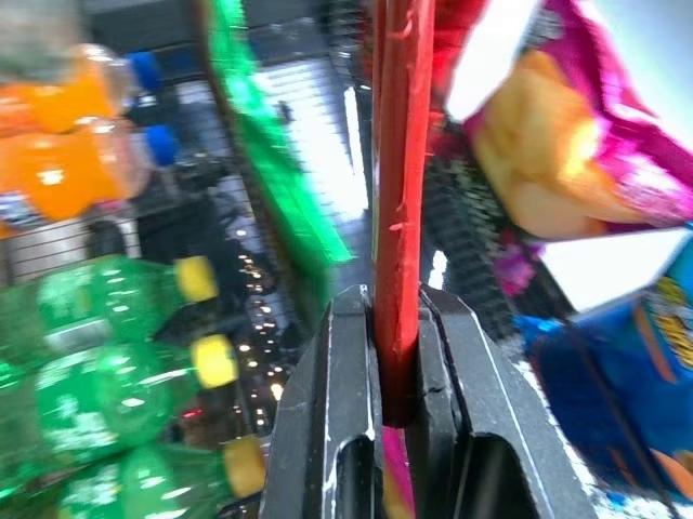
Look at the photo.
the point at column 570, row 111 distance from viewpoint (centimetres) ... 19.1
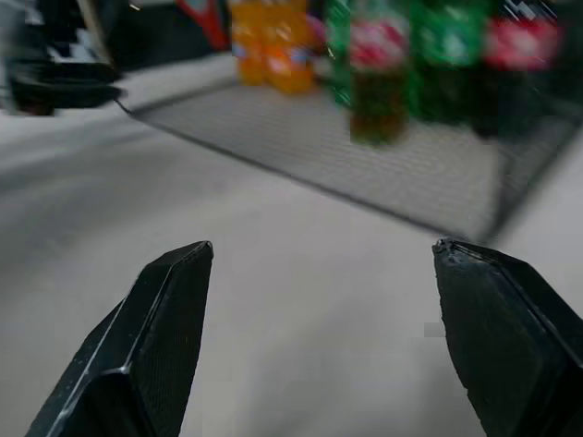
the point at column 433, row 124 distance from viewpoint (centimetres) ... 38.1
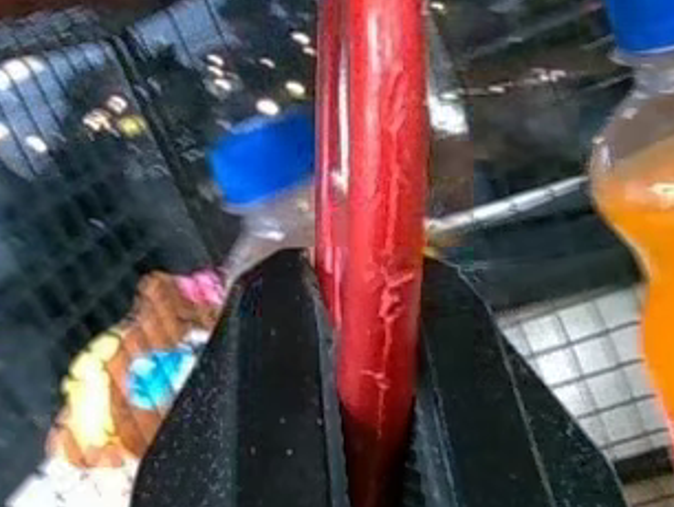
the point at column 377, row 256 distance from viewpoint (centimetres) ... 6.8
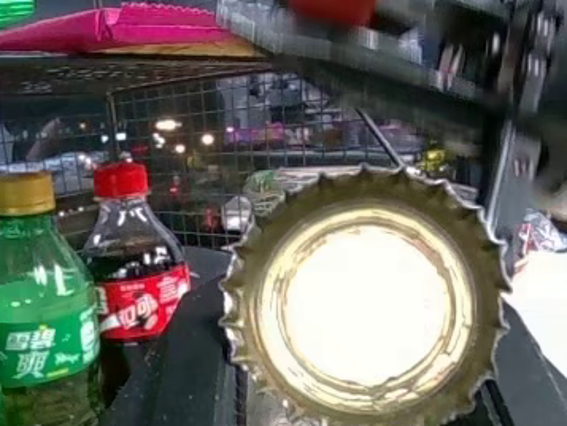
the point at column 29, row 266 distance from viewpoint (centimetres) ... 29.2
